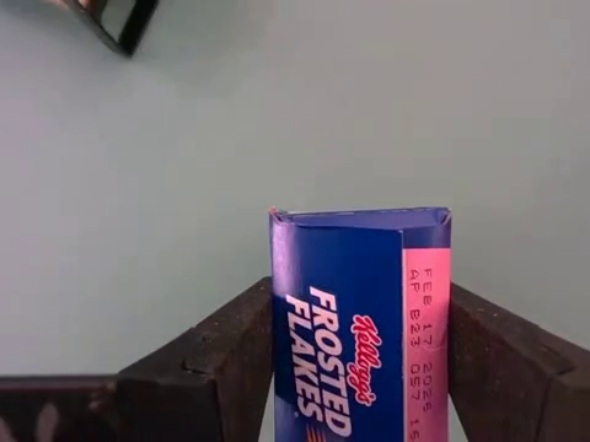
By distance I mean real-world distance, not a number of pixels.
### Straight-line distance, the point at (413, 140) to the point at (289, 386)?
About 180 mm apart.

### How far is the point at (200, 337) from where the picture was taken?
I'd estimate 71 mm.

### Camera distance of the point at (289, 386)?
About 92 mm from the camera.

